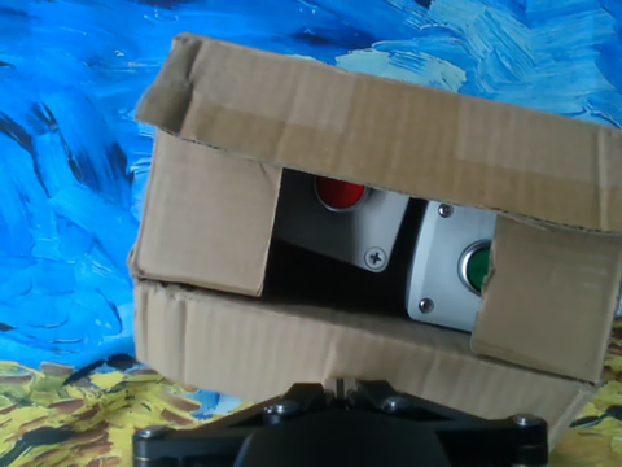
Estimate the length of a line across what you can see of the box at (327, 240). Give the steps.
Actual size ≈ 20.7 cm
Edges: (145, 200), (617, 305)
Apparent size = √((617 - 145)² + (305 - 200)²) = 484 px
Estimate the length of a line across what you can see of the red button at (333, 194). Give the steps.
Actual size ≈ 2.3 cm
Edges: (317, 191), (361, 200)
Apparent size = √((361 - 317)² + (200 - 191)²) = 45 px
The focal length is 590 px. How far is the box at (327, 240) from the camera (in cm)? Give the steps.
Depth = focal length × actual size / apparent size = 590 × 20.7 / 484 = 25.2 cm
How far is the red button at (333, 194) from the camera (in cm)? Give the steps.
Depth = focal length × actual size / apparent size = 590 × 2.3 / 45 = 30.2 cm
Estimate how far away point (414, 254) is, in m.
0.32
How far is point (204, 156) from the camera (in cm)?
25.2
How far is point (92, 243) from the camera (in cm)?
38.9
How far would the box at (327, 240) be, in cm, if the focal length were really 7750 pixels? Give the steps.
Depth = focal length × actual size / apparent size = 7750 × 20.7 / 484 = 331.5 cm
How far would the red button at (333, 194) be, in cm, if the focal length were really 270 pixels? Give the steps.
Depth = focal length × actual size / apparent size = 270 × 2.3 / 45 = 13.8 cm
